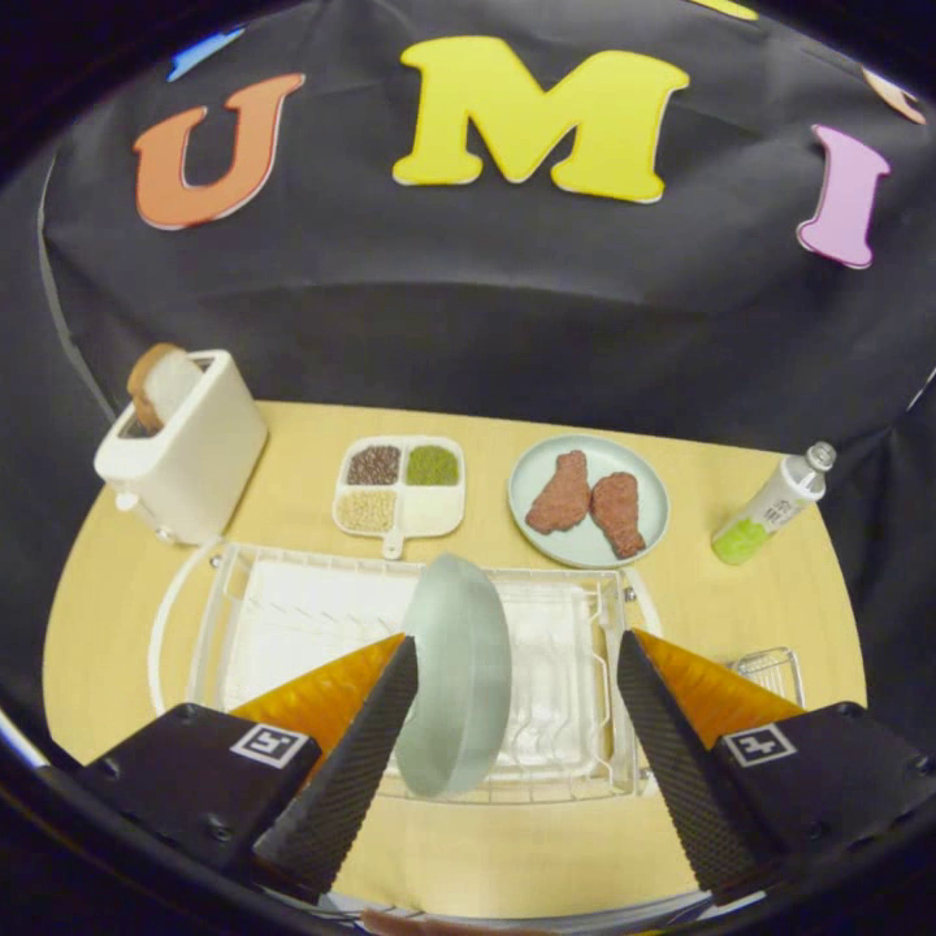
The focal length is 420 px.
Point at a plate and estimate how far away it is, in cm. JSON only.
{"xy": [576, 547], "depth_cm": 46.9}
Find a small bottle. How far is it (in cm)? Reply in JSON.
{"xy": [796, 485], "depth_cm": 34.9}
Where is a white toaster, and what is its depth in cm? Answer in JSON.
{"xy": [177, 472], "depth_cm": 31.9}
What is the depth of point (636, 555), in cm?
45.4
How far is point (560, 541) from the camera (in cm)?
47.2
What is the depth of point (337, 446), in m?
0.556
